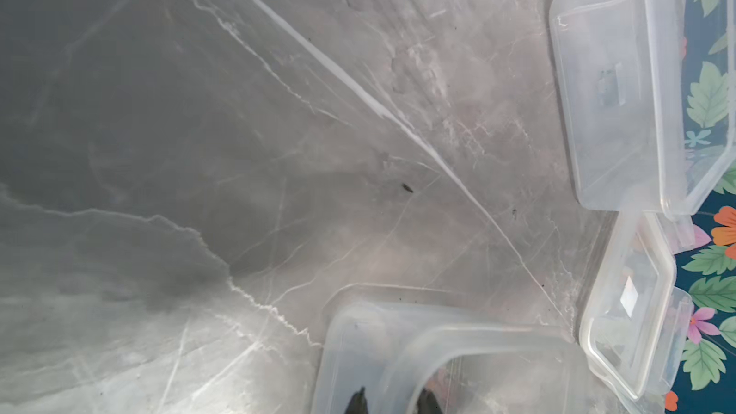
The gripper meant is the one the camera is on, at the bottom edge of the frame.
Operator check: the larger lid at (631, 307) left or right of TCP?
Right

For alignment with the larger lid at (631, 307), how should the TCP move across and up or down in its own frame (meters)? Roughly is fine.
Right by 0.26 meters; down by 0.13 meters

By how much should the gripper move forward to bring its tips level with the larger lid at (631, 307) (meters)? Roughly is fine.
Approximately 0.20 meters

